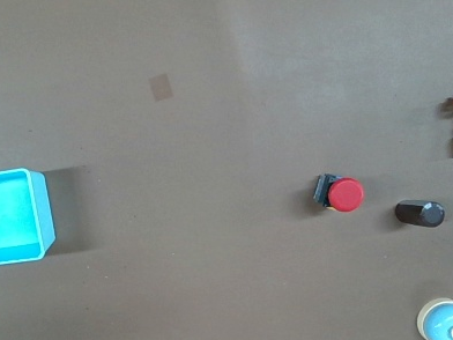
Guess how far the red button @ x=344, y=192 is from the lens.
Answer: Approx. 50.0 cm
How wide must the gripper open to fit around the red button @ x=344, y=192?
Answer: Approx. 3.9 cm
